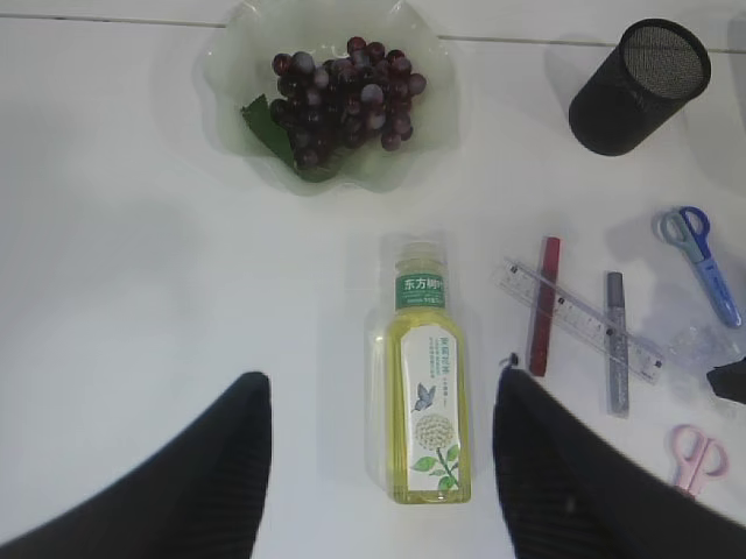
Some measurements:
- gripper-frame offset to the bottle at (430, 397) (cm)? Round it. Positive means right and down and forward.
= [+4, +18, +26]
